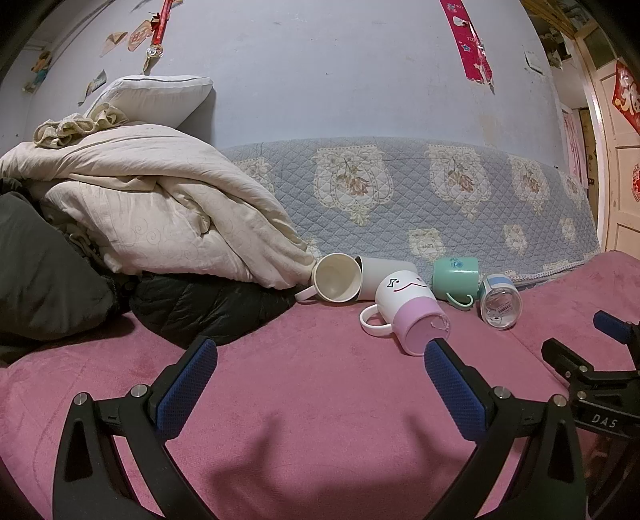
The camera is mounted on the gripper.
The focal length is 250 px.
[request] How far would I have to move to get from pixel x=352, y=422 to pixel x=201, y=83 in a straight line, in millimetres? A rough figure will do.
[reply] around 824 millimetres
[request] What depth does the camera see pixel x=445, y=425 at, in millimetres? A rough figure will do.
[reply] around 151 millimetres
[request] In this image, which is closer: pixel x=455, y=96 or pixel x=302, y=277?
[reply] pixel x=302, y=277
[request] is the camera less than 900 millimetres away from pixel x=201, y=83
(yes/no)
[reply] yes
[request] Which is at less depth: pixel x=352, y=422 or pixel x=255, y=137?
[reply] pixel x=352, y=422
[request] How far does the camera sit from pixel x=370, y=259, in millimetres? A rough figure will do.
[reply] around 420 millimetres
